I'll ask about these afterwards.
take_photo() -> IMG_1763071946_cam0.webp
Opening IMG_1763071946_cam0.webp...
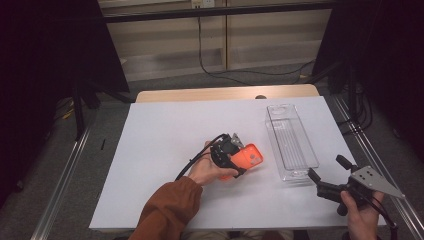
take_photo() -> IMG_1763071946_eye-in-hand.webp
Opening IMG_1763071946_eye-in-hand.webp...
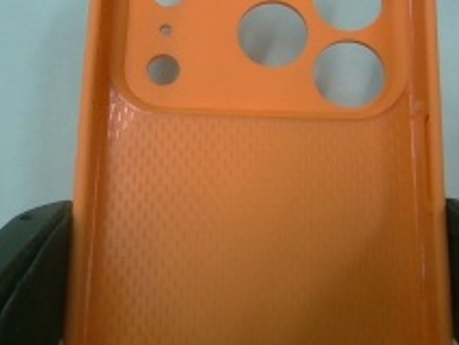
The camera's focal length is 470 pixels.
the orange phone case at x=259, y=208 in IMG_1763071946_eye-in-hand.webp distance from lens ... 92 mm
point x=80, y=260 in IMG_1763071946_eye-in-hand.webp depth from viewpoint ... 86 mm
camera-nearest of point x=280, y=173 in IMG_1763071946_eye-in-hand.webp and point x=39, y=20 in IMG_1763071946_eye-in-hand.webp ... point x=280, y=173 in IMG_1763071946_eye-in-hand.webp
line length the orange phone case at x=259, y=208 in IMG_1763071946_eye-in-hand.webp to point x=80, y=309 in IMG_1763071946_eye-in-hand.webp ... 39 mm
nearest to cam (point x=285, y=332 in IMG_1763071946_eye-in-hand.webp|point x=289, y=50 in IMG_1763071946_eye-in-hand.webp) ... point x=285, y=332 in IMG_1763071946_eye-in-hand.webp
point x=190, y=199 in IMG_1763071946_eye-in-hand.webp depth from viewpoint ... 92 mm
